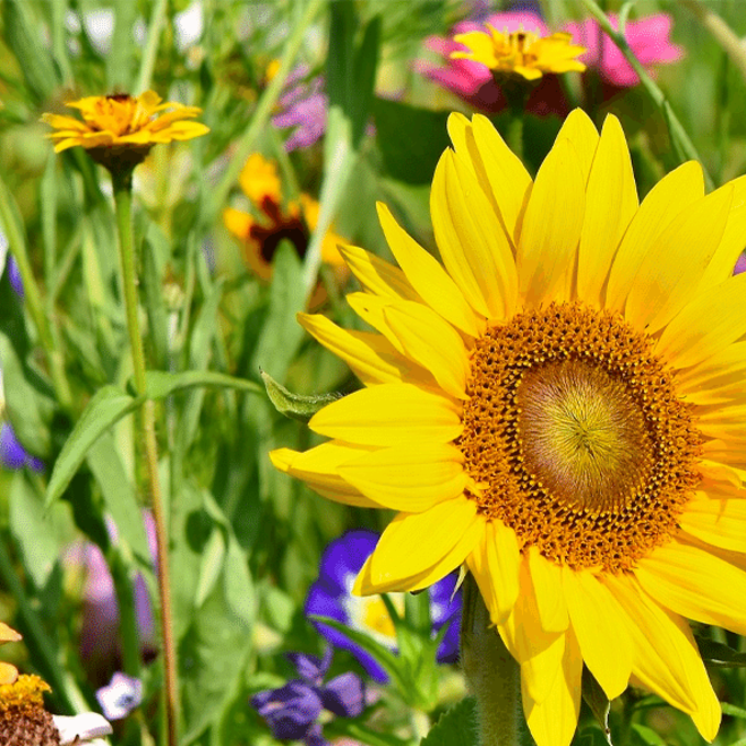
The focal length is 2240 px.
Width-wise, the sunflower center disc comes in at 0.06 m.
